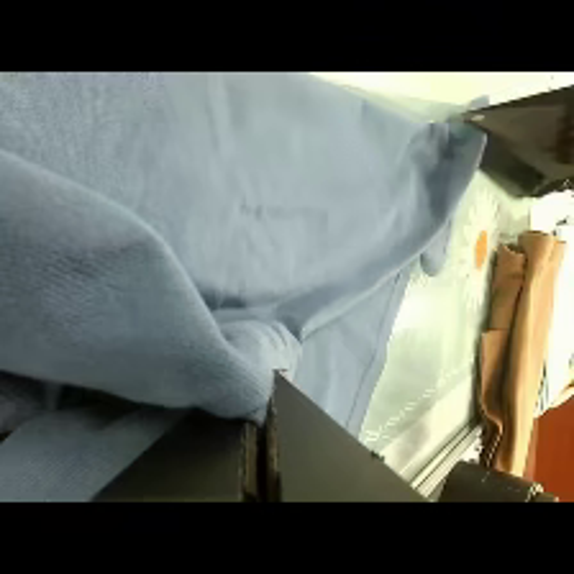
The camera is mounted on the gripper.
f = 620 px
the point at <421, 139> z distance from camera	43.8 centimetres
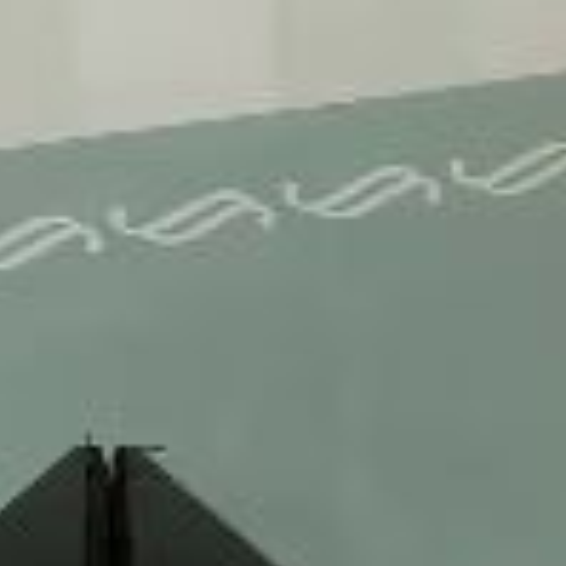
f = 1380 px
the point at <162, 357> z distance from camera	27.3 centimetres
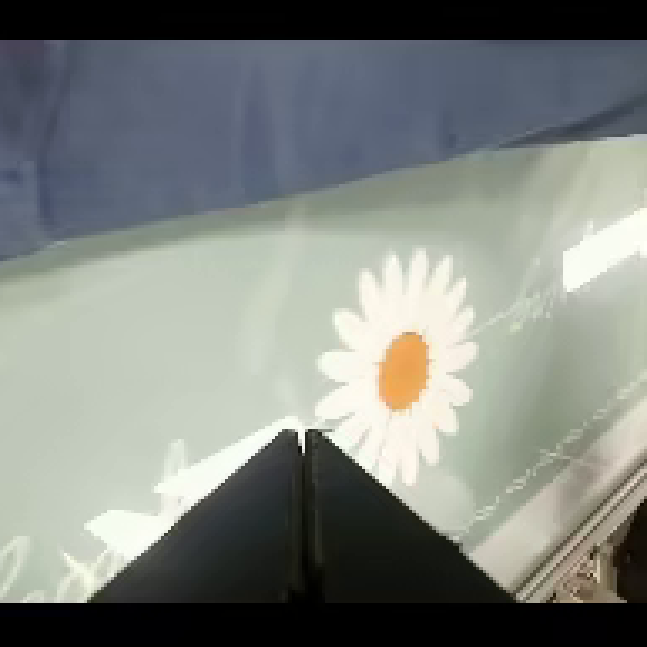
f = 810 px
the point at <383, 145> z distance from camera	34.2 centimetres
